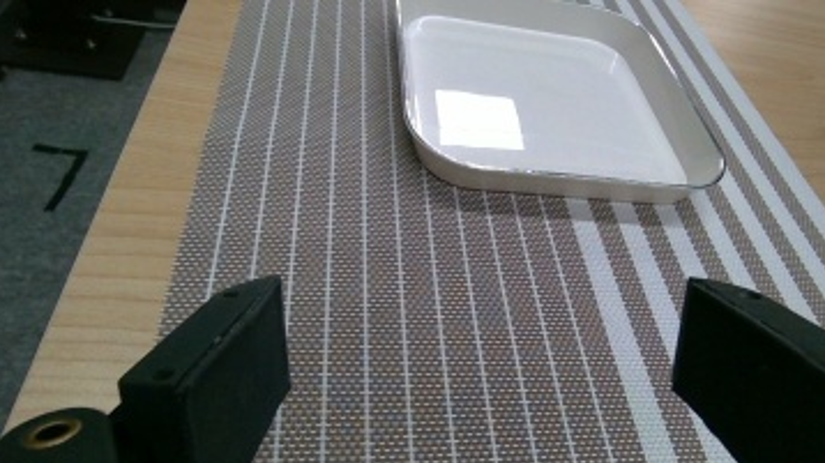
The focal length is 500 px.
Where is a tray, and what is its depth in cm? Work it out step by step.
Location: (551, 111)
Endpoints: (405, 87), (694, 108)
Size in the image = √((694 - 405)² + (108 - 87)²) = 290 px
Actual size ≈ 15.1 cm
Distance = focal length × actual size / size in the image = 500 × 15.1 / 290 = 26.0 cm
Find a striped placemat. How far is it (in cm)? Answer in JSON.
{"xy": [482, 429], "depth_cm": 15.6}
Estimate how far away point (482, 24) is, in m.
0.29
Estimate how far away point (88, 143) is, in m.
1.03
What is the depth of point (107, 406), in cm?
14.0
